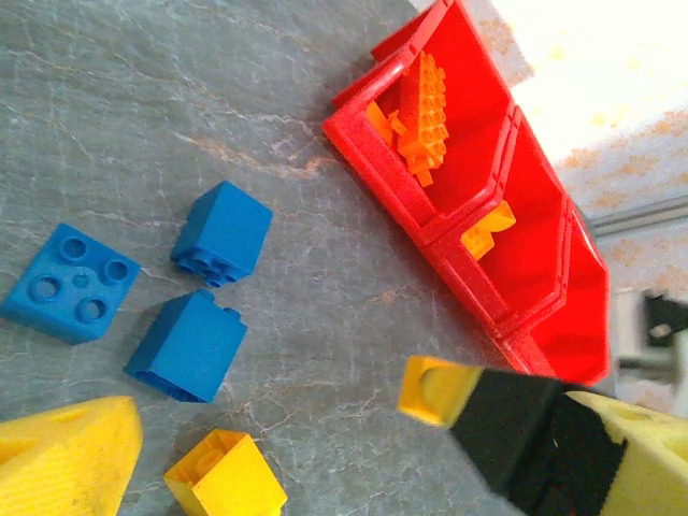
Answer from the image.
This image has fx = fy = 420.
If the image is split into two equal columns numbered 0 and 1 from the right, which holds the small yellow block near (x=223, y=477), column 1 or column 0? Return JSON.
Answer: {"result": "column 1"}
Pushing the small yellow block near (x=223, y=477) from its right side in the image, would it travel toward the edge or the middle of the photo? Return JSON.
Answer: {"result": "the edge"}
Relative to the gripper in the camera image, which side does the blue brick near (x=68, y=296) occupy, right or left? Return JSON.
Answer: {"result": "left"}
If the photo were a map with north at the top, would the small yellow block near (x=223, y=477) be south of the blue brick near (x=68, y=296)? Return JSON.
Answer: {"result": "yes"}
